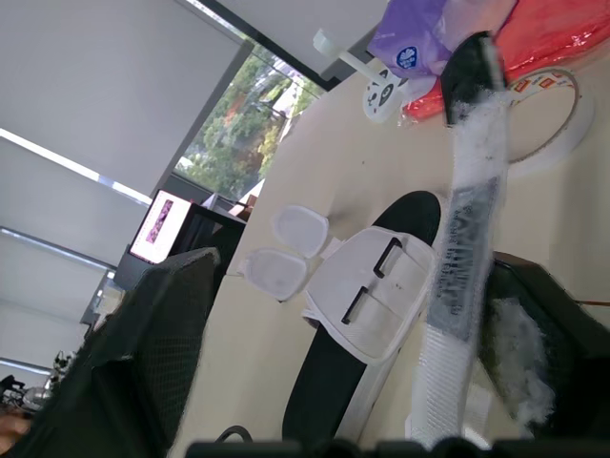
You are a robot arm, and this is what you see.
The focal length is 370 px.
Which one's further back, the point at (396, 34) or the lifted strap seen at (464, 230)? The point at (396, 34)
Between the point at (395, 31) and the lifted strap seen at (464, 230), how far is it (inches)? 13.3 inches
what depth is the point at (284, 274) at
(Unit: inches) 15.5 inches
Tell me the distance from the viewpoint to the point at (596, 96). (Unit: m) 0.248 metres
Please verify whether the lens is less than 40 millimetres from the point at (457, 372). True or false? False
